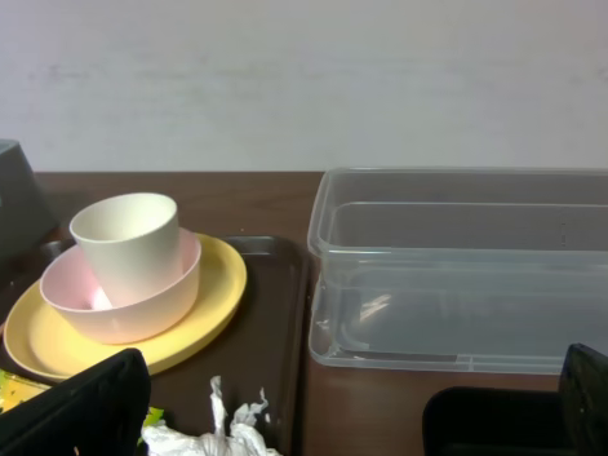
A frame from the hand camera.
Turning the photo 90 degrees so its left edge becomes the bottom, would the cup be below or above the gripper?
below
Shifting the gripper to the camera's right: is that moving closer to the cup?
no
